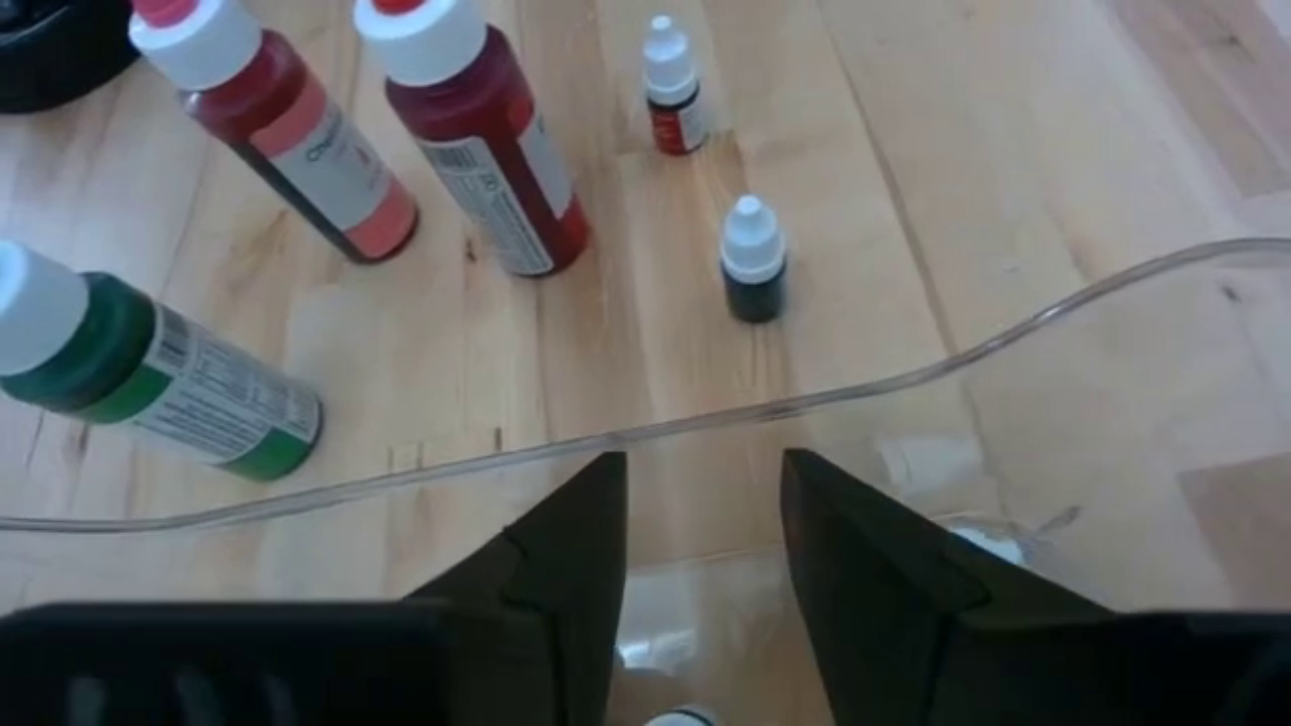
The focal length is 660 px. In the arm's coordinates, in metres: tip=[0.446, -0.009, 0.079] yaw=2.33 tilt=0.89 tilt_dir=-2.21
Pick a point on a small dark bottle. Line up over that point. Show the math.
Small dark bottle: pixel (755, 255)
Where the gripper would land: (750, 582)
Offset right in the picture ≈ 0.011 m
Offset up in the picture ≈ 0.077 m
Picture right, in the arm's axes = (cos(yaw), sin(yaw)) = (cos(2.33), sin(2.33)) = (-0.688, 0.725)
Picture up, in the arm's axes = (-sin(yaw), cos(yaw)) = (-0.725, -0.688)
Move = offset right × picture right + offset up × picture up = 0.011 × (-0.688, 0.725) + 0.077 × (-0.725, -0.688) = (-0.063, -0.045) m
Target = tip + move = (0.446, -0.009) + (-0.063, -0.045) = (0.383, -0.054) m
Distance to move = √((-0.063)² + (-0.045)²) = 0.077 m
Lined up before the move (within 0.02 m)? 0.077 ≥ 0.02, so no
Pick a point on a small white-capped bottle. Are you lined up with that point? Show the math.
Small white-capped bottle: pixel (678, 119)
Where the gripper would land: (750, 582)
Offset right in the picture ≈ -0.011 m
Offset up in the picture ≈ 0.150 m
Picture right, in the arm's axes = (cos(yaw), sin(yaw)) = (cos(2.33), sin(2.33)) = (-0.688, 0.725)
Picture up, in the arm's axes = (-sin(yaw), cos(yaw)) = (-0.725, -0.688)
Move = offset right × picture right + offset up × picture up = -0.011 × (-0.688, 0.725) + 0.150 × (-0.725, -0.688) = (-0.101, -0.111) m
Target = tip + move = (0.446, -0.009) + (-0.101, -0.111) = (0.345, -0.120) m
Distance to move = √((-0.101)² + (-0.111)²) = 0.150 m
Lined up (within 0.02 m)? 0.150 ≥ 0.02, so no
